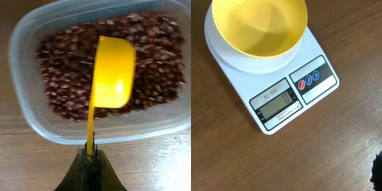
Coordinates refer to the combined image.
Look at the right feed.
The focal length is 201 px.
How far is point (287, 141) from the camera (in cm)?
32.3
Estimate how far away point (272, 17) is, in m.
0.295
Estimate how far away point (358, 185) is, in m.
0.340
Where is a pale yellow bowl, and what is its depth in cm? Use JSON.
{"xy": [259, 18], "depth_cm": 29.2}
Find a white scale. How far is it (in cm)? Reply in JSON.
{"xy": [314, 86], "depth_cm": 32.4}
